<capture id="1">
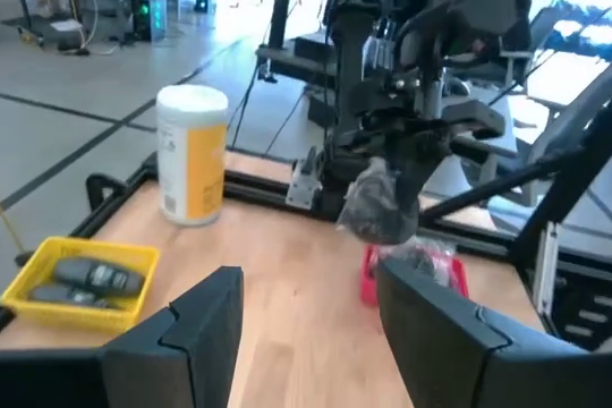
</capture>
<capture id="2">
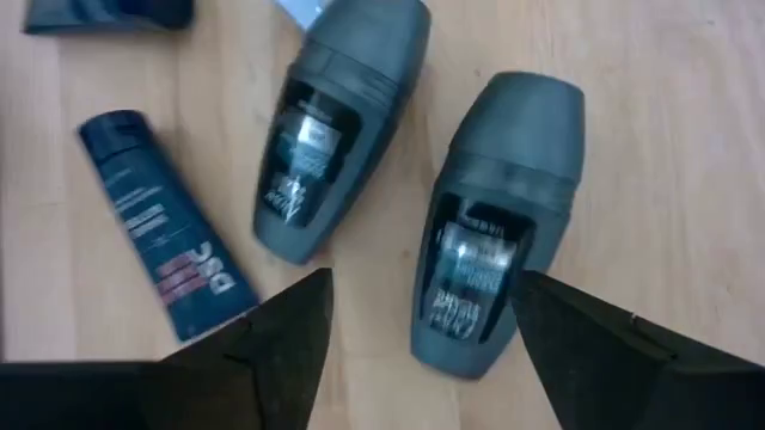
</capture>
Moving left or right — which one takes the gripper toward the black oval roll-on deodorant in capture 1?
Left
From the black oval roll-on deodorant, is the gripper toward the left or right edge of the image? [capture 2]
Left
